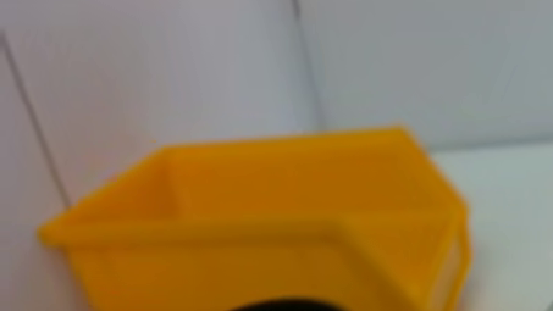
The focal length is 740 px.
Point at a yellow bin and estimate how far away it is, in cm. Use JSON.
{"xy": [210, 227], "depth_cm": 37.9}
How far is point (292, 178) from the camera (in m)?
0.491
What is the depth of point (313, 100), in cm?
77.3
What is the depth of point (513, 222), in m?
0.590
